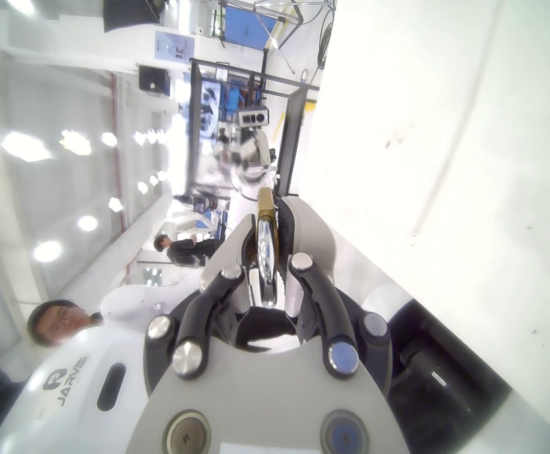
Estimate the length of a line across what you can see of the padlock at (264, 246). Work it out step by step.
Real size ≈ 1.0 cm
Opposite edges: (257, 247), (278, 246)
Size in the image = sqrt((278 - 257)^2 + (247 - 246)^2) = 21 px
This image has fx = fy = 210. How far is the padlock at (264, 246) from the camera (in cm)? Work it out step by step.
Depth = focal length * real size / size in the image = 210 * 1.0 / 21 = 10.0 cm
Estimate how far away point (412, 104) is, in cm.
29.2
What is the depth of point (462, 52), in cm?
21.9
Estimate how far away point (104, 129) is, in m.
4.198
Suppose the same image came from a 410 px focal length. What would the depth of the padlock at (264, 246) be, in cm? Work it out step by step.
Depth = focal length * real size / size in the image = 410 * 1.0 / 21 = 19.5 cm
